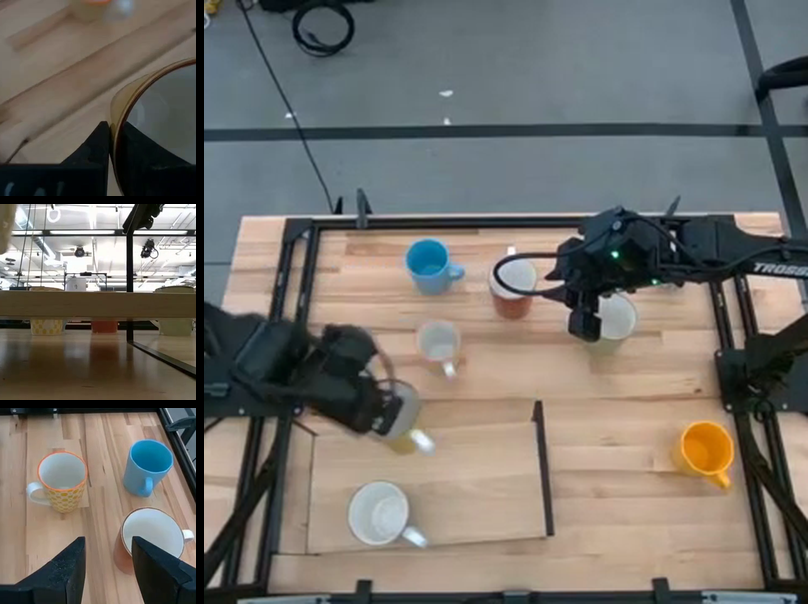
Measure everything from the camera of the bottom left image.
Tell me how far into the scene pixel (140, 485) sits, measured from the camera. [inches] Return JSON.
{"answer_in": 16.0}
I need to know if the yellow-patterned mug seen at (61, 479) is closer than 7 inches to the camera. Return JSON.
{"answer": false}
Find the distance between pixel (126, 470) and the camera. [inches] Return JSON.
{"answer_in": 16.8}
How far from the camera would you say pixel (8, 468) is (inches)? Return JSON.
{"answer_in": 17.8}
